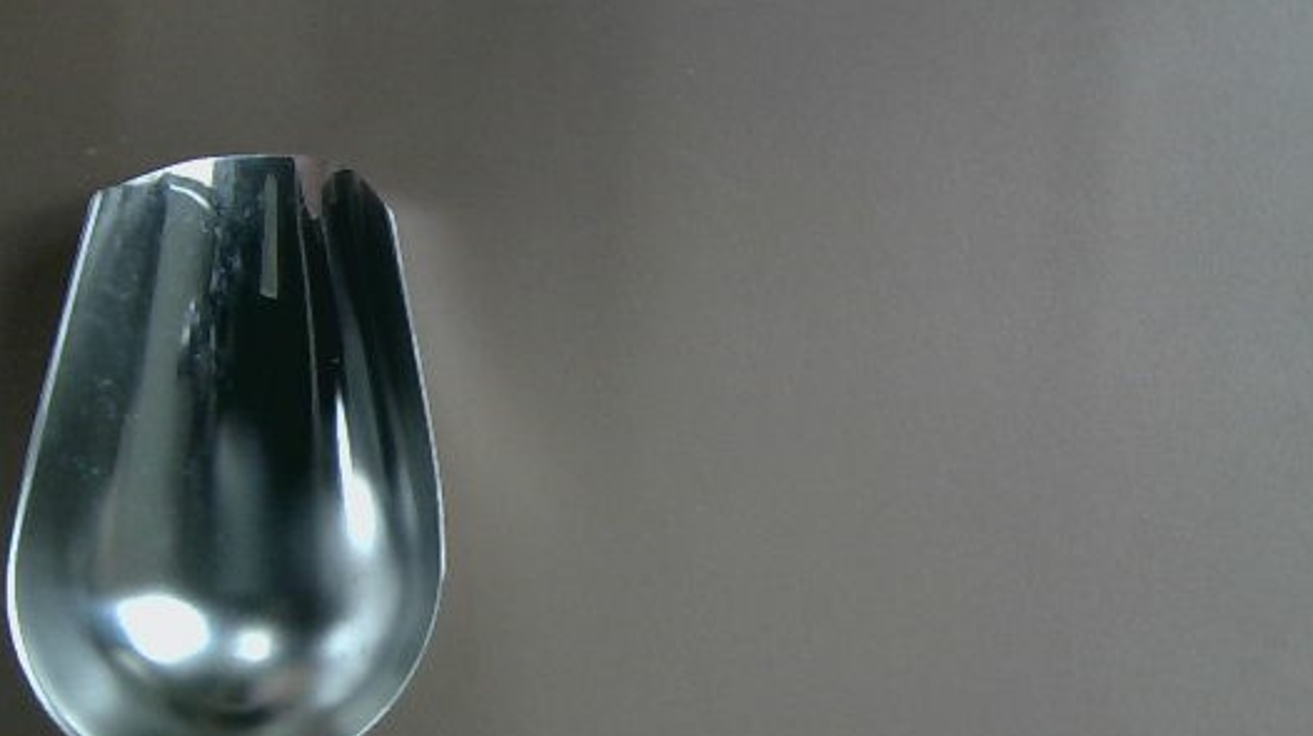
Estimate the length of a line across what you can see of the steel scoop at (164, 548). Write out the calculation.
Actual size ≈ 9.4 cm
Edges: (16, 520), (437, 602)
Size in the image = √((437 − 16)² + (602 − 520)²) = 429 px
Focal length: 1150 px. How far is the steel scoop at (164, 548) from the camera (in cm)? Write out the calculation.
Depth = focal length × actual size ÷ size in the image = 1150 × 9.4 ÷ 429 = 25.2 cm
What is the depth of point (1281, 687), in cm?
31.9
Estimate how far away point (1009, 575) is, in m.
0.310
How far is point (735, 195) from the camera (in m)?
0.293
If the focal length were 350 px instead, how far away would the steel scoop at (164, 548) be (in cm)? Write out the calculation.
Depth = focal length × actual size ÷ size in the image = 350 × 9.4 ÷ 429 = 7.7 cm
